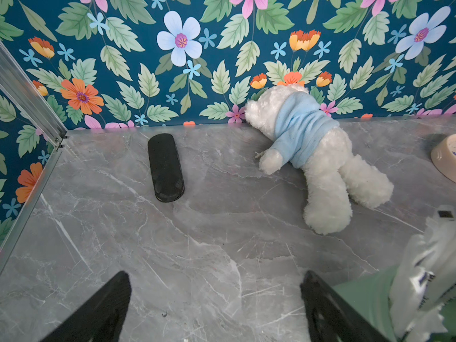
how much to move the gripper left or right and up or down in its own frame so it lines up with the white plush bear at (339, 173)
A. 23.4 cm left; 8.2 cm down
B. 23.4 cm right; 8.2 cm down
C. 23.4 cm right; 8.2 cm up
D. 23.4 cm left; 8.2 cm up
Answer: B
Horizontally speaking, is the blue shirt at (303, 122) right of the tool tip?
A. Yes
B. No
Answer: A
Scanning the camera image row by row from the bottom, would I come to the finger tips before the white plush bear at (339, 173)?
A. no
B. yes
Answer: B
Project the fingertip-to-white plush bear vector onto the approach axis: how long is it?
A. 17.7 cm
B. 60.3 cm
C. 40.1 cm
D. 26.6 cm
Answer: D
